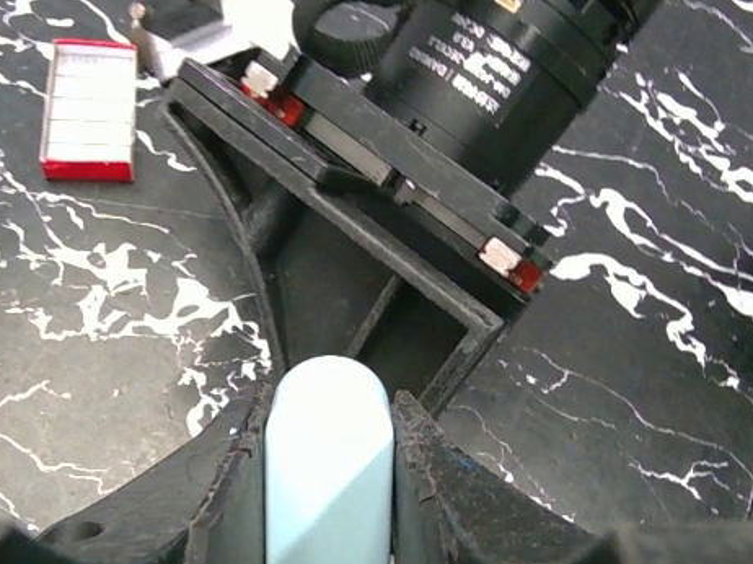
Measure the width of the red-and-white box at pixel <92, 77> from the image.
3.8 centimeters
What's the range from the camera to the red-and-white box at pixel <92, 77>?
31.7 centimeters
